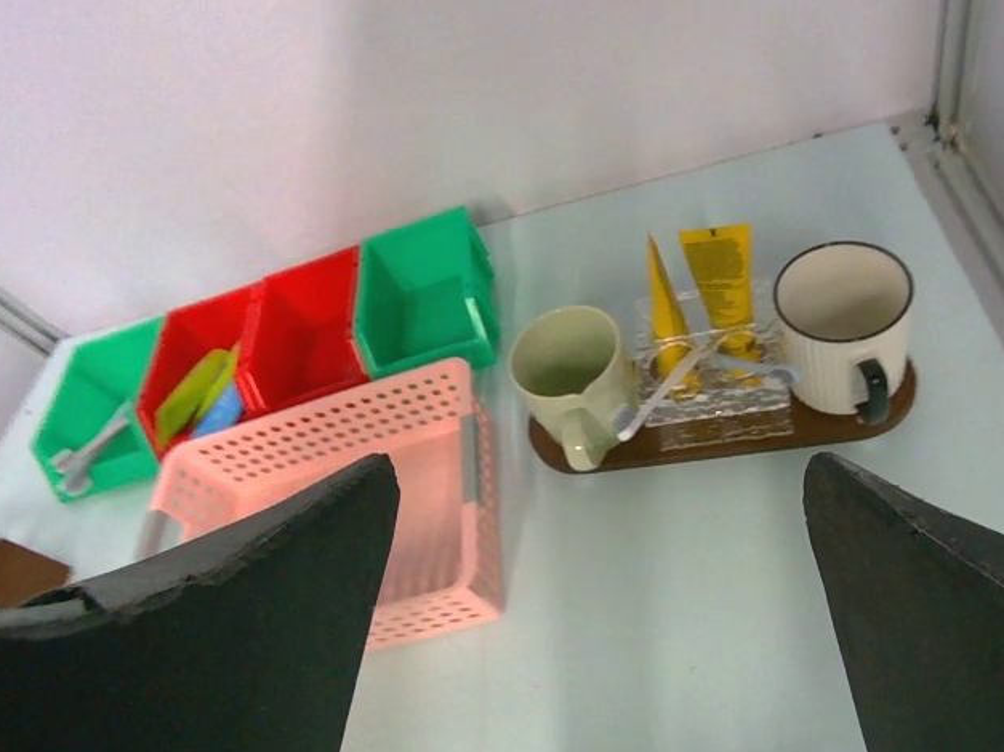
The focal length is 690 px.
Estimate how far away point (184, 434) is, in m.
0.685
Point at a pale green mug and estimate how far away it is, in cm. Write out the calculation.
Pixel: (567, 370)
Edges: (544, 313), (614, 445)
Span in pixels = √((614 − 544)² + (445 − 313)²) = 149 px
Real span ≈ 11.2 cm
Depth = focal length × real span ÷ span in pixels = 690 × 11.2 ÷ 149 = 51.9 cm
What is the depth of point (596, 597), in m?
0.501
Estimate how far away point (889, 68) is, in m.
0.707
